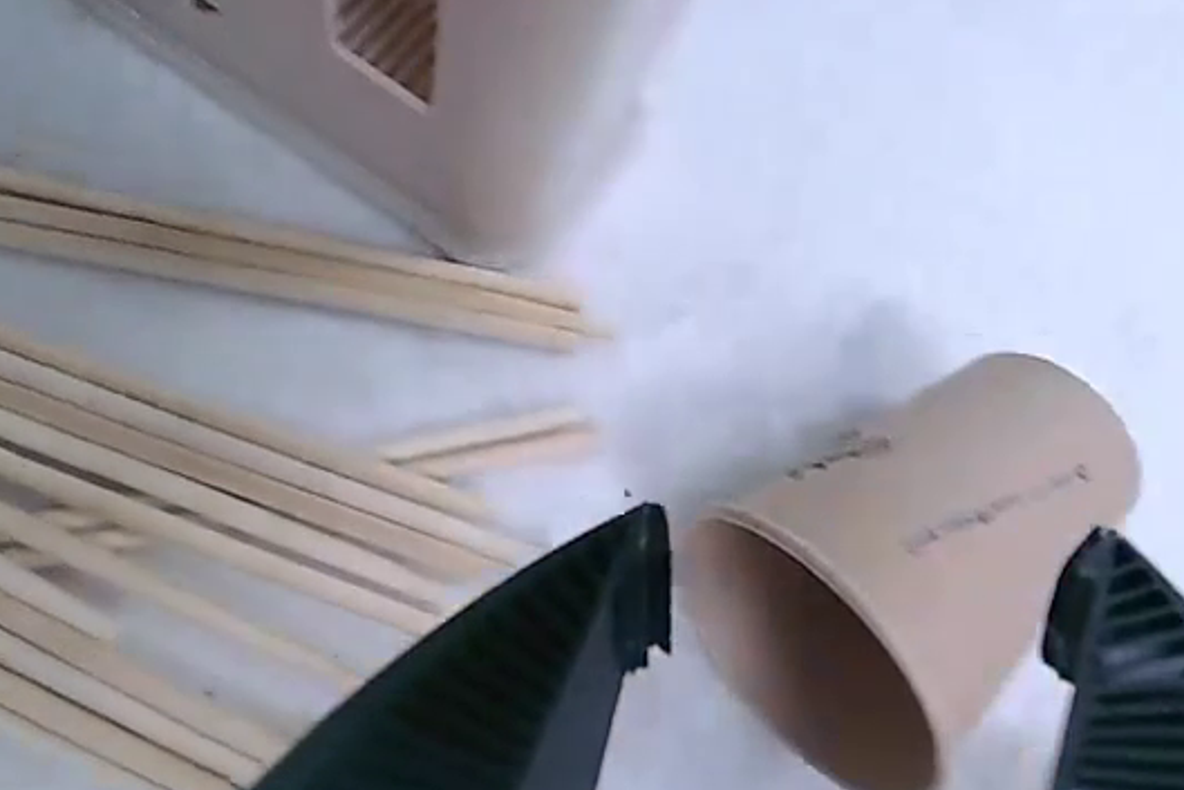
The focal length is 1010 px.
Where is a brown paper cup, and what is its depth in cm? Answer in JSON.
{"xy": [867, 596], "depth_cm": 16.9}
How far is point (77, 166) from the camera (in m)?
0.22
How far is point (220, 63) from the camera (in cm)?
22.9
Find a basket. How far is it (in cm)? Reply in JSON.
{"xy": [444, 7], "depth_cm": 17.1}
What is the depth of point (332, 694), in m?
0.21
